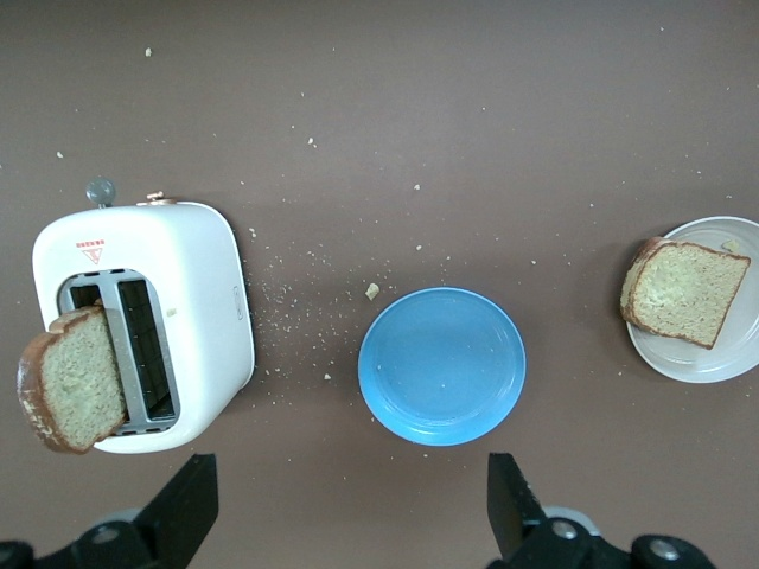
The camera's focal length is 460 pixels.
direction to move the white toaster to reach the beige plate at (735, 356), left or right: right
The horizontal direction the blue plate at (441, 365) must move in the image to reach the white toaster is left.
